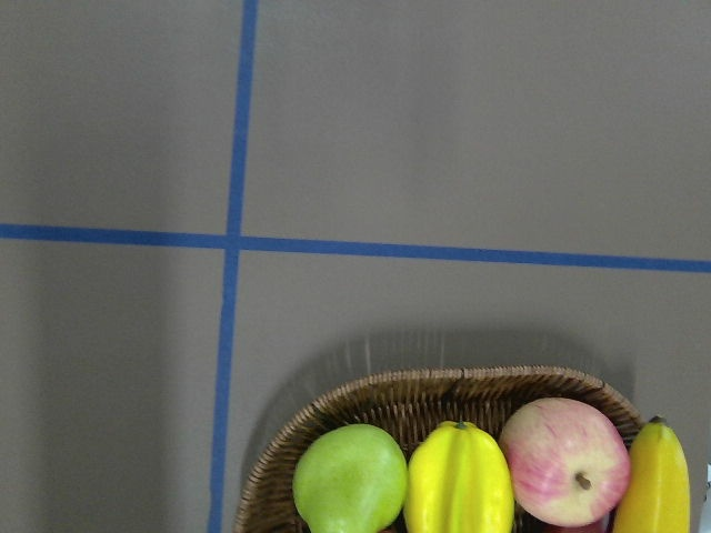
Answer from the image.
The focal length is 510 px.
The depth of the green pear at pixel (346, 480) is 12.6 inches.
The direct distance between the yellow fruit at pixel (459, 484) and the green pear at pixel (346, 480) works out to 2.9 inches.
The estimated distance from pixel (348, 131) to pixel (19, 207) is 8.9 inches.
